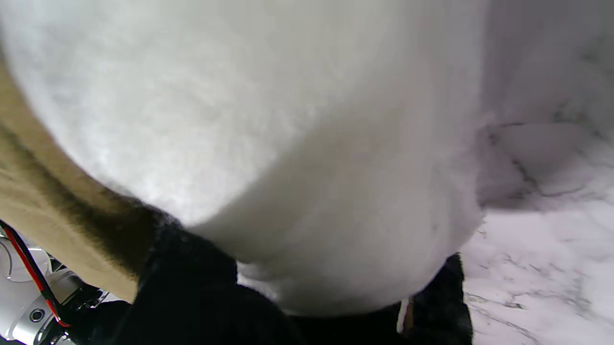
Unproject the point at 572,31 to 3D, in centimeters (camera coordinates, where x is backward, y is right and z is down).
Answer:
(-7.3, 7.7, -4.3)

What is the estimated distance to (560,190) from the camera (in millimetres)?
110

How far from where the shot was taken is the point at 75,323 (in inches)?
10.73

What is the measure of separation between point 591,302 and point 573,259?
4.7 centimetres

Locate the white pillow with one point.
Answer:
[268,143]

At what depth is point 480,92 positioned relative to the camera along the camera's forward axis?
90 millimetres

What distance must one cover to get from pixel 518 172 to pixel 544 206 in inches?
0.98

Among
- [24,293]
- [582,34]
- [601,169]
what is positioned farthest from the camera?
[24,293]

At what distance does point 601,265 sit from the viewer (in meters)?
0.129

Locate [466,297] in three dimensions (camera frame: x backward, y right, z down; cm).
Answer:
(-22.0, 13.9, 9.7)

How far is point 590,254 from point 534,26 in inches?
4.79

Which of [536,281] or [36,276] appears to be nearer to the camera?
[536,281]

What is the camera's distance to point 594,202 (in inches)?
4.21

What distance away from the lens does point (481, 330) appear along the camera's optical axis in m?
0.255

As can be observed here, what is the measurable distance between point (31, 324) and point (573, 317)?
0.465 metres

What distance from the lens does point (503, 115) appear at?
99mm

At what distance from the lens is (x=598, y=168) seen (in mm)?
97
